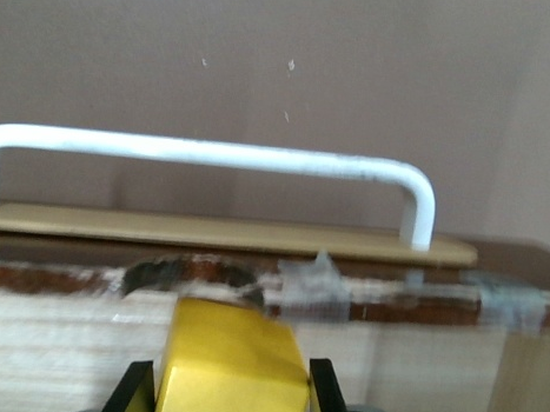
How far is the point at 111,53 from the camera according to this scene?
0.896 feet

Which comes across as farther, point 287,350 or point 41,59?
point 41,59

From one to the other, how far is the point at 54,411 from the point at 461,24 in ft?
1.03

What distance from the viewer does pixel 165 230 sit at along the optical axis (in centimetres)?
14.8

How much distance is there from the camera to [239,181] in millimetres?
303

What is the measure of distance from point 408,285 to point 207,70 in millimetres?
199

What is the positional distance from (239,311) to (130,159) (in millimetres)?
155

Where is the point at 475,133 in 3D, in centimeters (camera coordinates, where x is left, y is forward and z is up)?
(-13.7, 31.6, 4.9)

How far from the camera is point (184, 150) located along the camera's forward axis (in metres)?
0.15

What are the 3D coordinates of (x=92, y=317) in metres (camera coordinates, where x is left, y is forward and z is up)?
(0.076, 0.185, -0.046)

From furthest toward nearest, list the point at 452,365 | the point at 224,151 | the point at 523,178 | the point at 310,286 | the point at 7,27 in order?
the point at 523,178 > the point at 7,27 > the point at 452,365 > the point at 224,151 > the point at 310,286

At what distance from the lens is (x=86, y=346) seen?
0.615 ft

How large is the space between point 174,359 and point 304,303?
1.79 inches

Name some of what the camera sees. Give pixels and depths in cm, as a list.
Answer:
- handle (187, 148): 15.0 cm
- block (225, 401): 14.0 cm

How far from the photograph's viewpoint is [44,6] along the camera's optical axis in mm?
262

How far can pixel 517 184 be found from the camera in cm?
33.0

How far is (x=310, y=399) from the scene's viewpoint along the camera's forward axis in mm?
149

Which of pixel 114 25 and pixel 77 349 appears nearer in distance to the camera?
pixel 77 349
